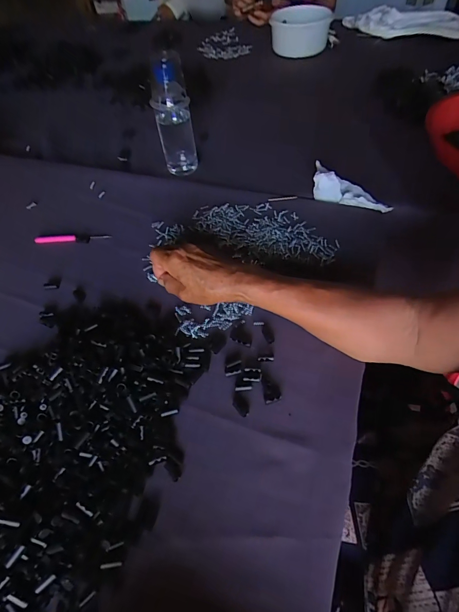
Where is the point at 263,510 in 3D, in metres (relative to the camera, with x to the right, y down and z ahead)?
(0.030, 0.181, 0.307)

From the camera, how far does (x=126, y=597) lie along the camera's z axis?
275 mm

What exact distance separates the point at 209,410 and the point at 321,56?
96.1 centimetres

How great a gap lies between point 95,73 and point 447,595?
1.245 meters

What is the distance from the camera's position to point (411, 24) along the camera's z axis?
0.883 m

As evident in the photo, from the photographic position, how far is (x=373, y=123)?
0.722m

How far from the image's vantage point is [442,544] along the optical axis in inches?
10.86

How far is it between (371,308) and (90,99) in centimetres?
88.8

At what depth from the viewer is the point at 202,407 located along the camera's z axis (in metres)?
0.365

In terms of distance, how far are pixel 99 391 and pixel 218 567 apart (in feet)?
0.634

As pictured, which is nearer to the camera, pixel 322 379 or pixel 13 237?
pixel 322 379

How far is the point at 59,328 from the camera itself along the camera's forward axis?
0.425 m

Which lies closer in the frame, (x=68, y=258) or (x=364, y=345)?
(x=364, y=345)

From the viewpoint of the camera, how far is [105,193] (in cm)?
59.8

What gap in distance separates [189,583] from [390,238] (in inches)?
21.30

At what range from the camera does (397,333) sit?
0.355m

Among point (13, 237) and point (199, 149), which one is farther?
point (199, 149)

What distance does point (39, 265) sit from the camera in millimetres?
505

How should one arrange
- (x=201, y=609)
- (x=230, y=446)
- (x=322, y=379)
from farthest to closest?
(x=322, y=379) > (x=230, y=446) > (x=201, y=609)

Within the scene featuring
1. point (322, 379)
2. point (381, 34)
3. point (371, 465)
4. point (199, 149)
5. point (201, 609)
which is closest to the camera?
point (201, 609)

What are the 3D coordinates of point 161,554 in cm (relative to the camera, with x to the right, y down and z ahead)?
(-5.7, 20.8, 29.1)

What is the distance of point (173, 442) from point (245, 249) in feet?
0.911

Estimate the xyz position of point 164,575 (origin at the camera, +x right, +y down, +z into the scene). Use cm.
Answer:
(-5.3, 22.0, 28.3)
